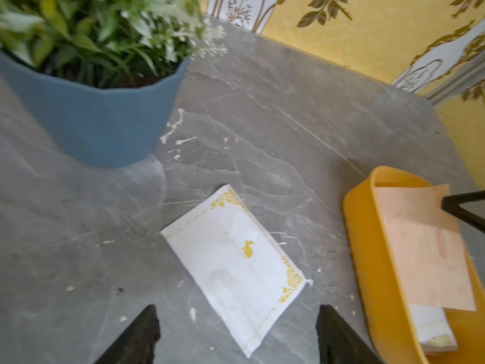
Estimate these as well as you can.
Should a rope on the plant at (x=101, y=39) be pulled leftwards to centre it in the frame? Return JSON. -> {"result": "no"}
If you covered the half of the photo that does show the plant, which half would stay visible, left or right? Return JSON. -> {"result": "right"}
